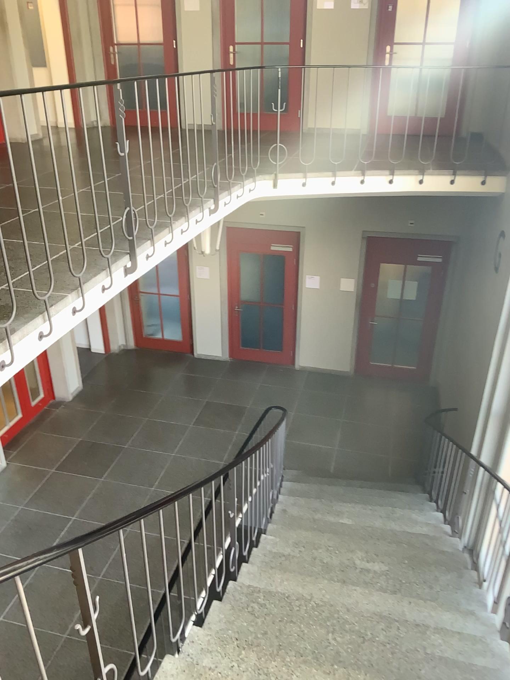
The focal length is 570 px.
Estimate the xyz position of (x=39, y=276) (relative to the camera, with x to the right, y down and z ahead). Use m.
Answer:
(-1.01, -0.29, 2.64)

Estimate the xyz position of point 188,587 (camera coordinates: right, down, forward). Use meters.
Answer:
(-0.34, 1.25, 2.84)

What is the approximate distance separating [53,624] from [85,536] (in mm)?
273

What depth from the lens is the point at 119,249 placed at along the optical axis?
3307 millimetres

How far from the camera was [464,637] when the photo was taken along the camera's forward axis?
3.16 meters

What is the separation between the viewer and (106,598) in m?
2.01

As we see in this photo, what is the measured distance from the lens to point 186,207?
3.98 meters

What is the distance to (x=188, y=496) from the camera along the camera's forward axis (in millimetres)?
2639

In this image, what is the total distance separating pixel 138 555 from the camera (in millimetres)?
2160

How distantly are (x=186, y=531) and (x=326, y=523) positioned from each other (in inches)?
101

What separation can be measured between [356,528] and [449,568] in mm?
877

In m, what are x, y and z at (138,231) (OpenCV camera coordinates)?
(-0.72, -0.65, 3.46)

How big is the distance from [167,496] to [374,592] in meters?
1.87

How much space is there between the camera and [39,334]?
8.39 feet

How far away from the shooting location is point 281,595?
11.3 feet

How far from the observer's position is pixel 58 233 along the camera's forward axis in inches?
101
